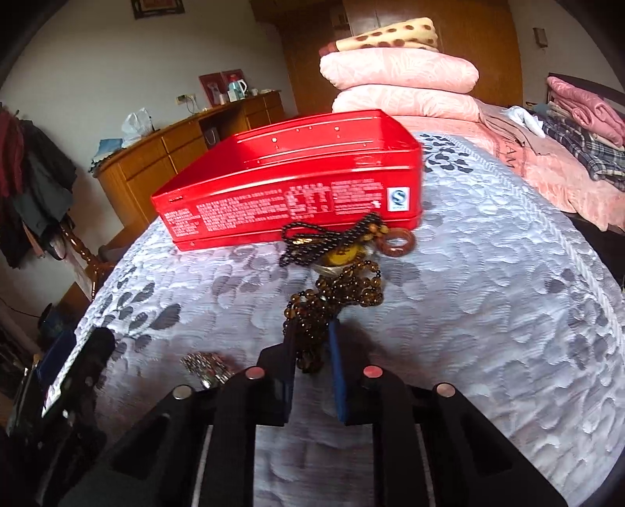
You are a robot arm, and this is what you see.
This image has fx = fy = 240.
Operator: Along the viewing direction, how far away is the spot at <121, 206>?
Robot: About 1265 millimeters from the camera.
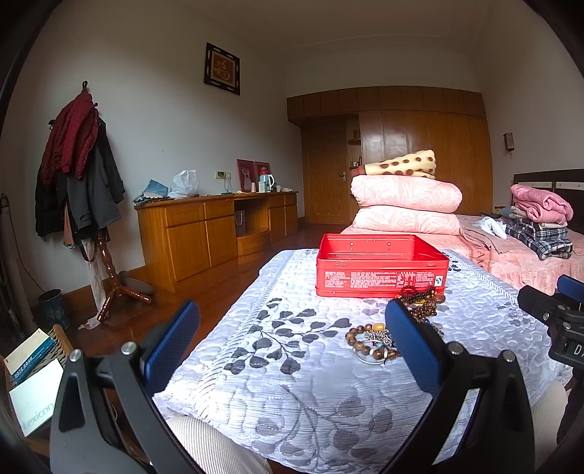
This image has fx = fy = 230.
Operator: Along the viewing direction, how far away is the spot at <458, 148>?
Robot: About 2651 millimeters from the camera.
